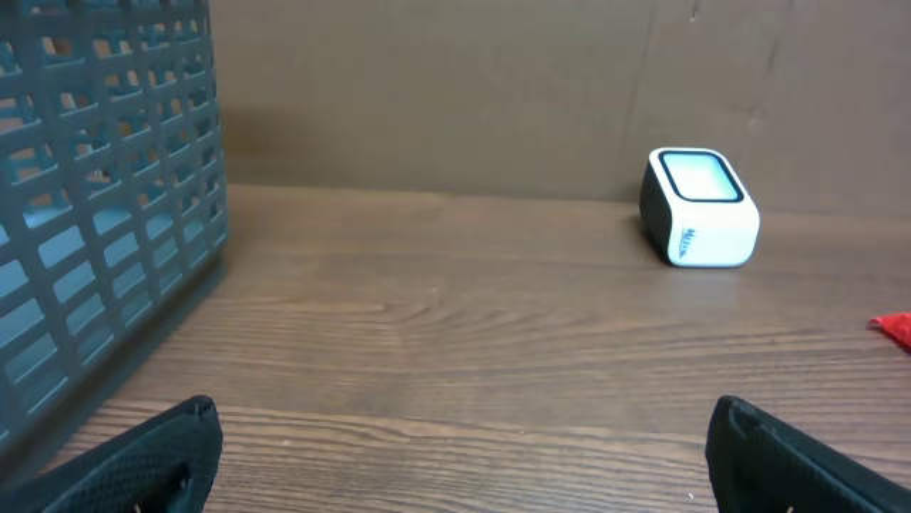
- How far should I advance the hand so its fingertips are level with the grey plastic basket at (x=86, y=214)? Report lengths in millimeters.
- 170 millimeters
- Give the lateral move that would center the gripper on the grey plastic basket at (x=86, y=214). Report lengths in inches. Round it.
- Left: 8 inches
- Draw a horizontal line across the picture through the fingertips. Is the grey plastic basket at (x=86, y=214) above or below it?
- Above
